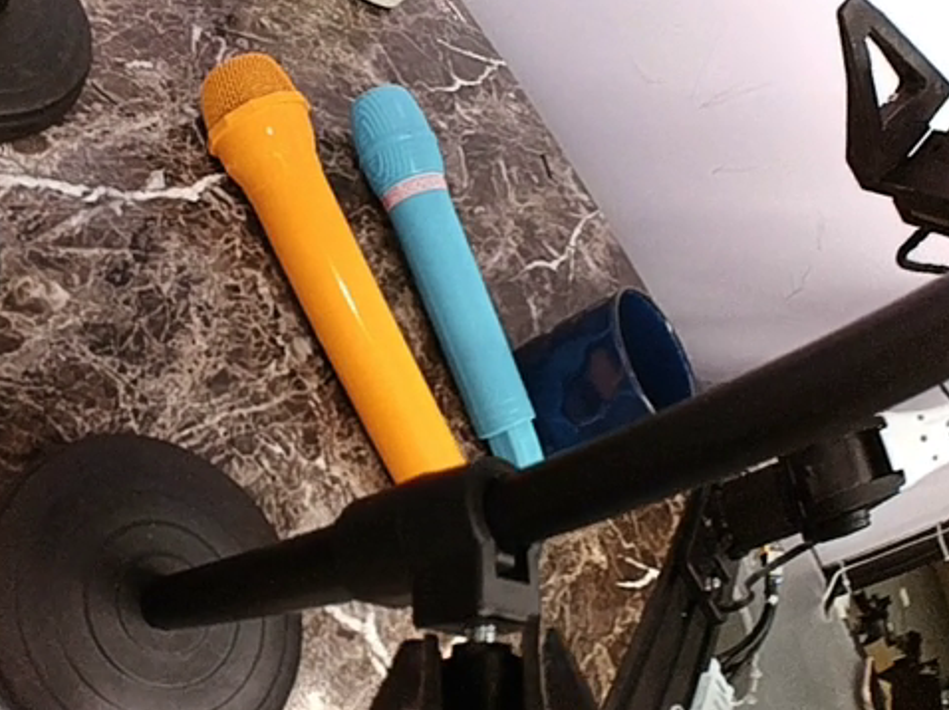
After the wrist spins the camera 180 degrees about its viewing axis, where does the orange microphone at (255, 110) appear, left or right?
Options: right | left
right
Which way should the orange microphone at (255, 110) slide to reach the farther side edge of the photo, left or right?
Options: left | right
right
